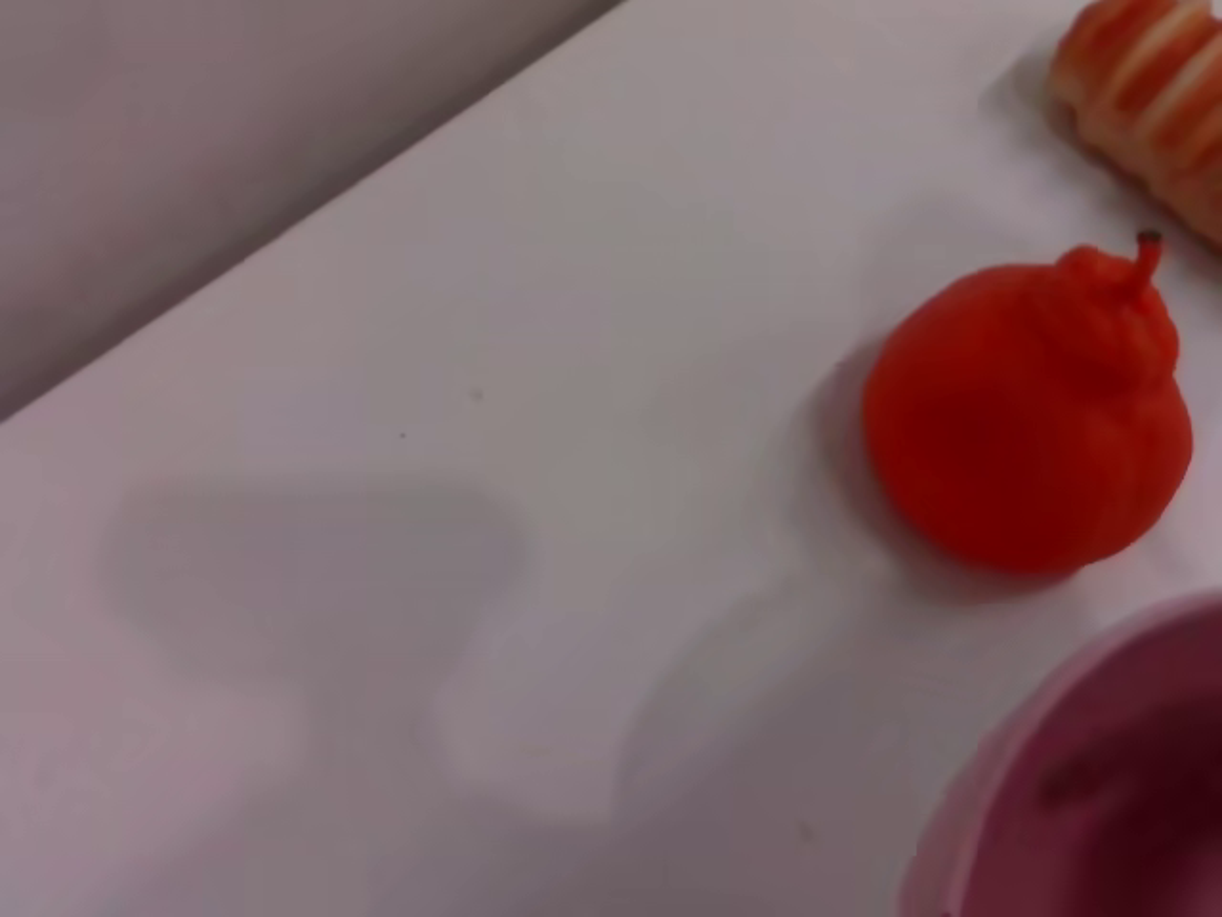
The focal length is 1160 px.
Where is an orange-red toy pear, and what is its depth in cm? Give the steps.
Pixel: (1028, 430)
Endpoints: (997, 268), (1067, 572)
Span in pixels = sqrt((1067 - 997)^2 + (572 - 268)^2) = 312 px
True span ≈ 8.0 cm
Depth = focal length * true span / span in pixels = 1160 * 8.0 / 312 = 29.7 cm
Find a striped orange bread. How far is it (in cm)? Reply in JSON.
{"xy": [1138, 62], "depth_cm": 34.7}
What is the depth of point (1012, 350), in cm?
28.8
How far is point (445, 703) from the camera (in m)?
0.287
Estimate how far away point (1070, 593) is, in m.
0.313
